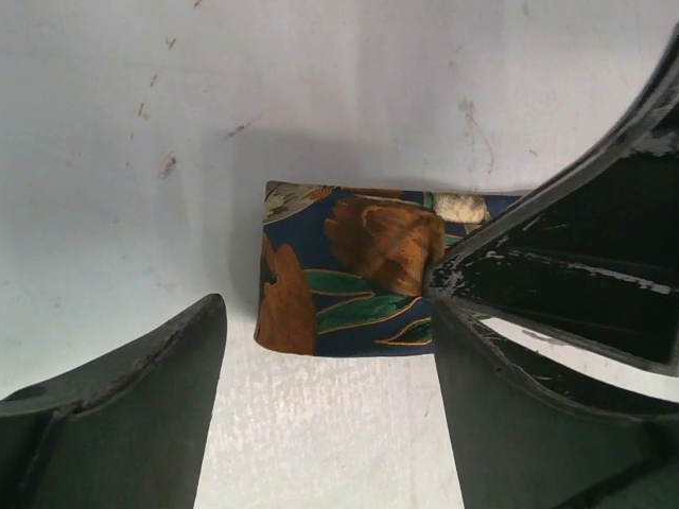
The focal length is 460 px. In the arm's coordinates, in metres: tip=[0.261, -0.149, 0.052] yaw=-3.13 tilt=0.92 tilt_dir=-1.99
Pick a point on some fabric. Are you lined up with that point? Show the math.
Fabric: at (355, 239)
Going straight down, the gripper lands at: (320, 308)
Gap right in the picture ≈ 0.011 m
Gap up in the picture ≈ 0.023 m
Picture right, in the arm's axes = (cos(yaw), sin(yaw)) = (cos(-3.13), sin(-3.13)) = (-1.000, -0.012)
Picture up, in the arm's axes = (-sin(yaw), cos(yaw)) = (0.012, -1.000)
Move = gap right * picture right + gap up * picture up = 0.011 * (-1.000, -0.012) + 0.023 * (0.012, -1.000) = (-0.011, -0.023) m
Target = tip + move = (0.261, -0.149) + (-0.011, -0.023) = (0.250, -0.172) m
Distance to move = sqrt((-0.011)^2 + (-0.023)^2) = 0.025 m
Lined up (within 0.02 m)? 0.025 >= 0.02, so no
